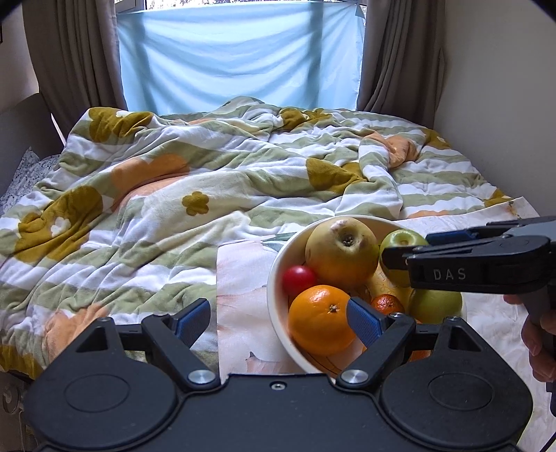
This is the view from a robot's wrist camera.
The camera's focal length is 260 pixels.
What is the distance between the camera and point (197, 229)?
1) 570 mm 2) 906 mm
1

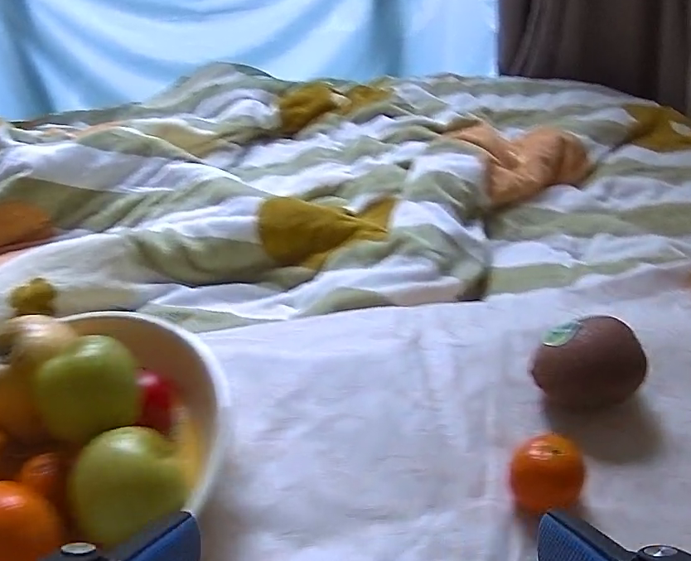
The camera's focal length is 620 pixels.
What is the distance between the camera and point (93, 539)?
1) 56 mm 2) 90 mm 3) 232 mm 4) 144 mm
3

